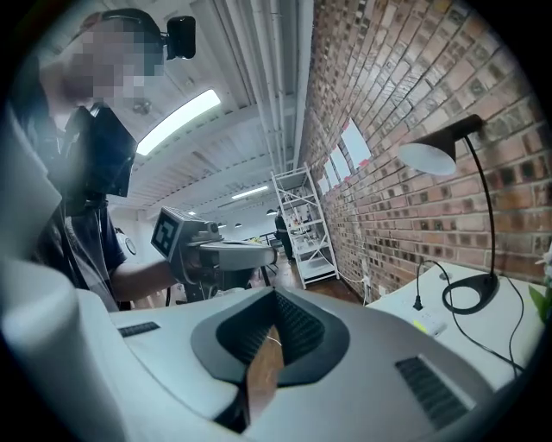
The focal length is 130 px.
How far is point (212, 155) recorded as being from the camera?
2.482 m

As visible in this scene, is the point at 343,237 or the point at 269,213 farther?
the point at 269,213

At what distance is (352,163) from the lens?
2.793ft

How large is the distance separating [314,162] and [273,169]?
1750 millimetres

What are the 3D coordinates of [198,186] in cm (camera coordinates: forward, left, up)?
(322.7, 210.4, 92.3)

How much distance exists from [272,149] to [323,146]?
1.408 m

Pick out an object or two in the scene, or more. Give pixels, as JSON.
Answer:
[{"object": "lamp", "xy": [448, 156]}, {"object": "plug", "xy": [417, 302]}, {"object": "strip", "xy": [428, 325]}]

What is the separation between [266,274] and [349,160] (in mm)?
1939

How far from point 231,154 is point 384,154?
2.885 meters

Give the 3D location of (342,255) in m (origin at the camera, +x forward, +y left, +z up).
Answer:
(1.534, -0.869, -0.469)

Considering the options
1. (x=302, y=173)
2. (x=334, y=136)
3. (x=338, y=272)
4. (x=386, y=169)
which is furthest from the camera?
(x=302, y=173)

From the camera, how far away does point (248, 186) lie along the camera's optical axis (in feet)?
12.536

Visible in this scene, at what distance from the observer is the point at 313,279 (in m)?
1.917

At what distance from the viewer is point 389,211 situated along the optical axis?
24.08 inches

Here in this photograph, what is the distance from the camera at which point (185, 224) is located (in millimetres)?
154

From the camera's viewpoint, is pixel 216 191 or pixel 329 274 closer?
pixel 329 274

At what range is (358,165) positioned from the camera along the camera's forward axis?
783mm

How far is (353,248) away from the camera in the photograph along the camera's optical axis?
3.969 feet
